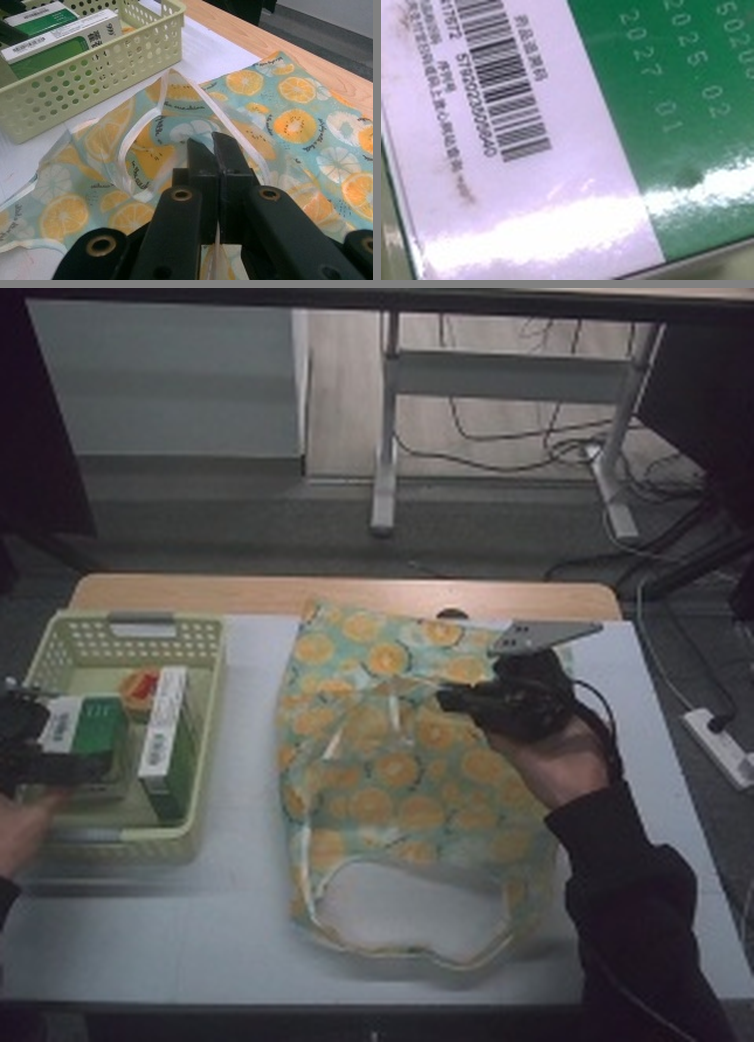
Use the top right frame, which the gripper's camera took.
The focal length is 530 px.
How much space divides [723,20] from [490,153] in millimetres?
47

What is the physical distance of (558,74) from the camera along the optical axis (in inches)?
3.63

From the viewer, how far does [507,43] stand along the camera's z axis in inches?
3.70

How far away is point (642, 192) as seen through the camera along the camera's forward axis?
8.6 centimetres

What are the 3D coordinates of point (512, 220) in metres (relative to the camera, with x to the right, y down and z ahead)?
(-0.009, 0.013, 0.083)

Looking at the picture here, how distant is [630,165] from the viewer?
87mm

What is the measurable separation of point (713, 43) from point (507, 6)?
37mm

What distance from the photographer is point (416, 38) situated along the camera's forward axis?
0.094 meters

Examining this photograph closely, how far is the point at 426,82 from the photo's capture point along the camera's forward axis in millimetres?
91

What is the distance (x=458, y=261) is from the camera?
8.1 centimetres

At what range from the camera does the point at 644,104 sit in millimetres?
91

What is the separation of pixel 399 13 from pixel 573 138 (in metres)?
0.038

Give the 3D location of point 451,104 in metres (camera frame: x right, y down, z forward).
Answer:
(-0.019, -0.006, 0.090)

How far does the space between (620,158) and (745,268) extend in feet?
0.300

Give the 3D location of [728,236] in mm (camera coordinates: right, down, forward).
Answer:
(26, 16, 84)

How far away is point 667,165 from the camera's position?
87 millimetres

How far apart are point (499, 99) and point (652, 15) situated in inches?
1.22
